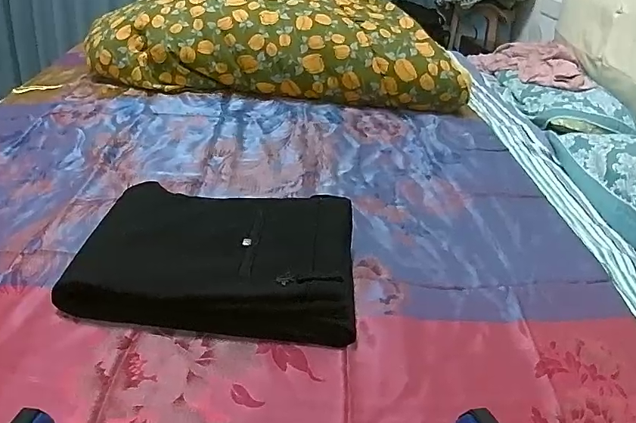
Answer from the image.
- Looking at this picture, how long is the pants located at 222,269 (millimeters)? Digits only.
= 306
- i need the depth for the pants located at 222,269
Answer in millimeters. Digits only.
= 478
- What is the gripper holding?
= Nothing
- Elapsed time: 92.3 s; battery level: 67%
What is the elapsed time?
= The elapsed time is 92.3 s.
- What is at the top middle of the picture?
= It is a bundle of green fabric with a yellow fruit-like print.
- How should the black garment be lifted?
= From underneath, keeping it folded
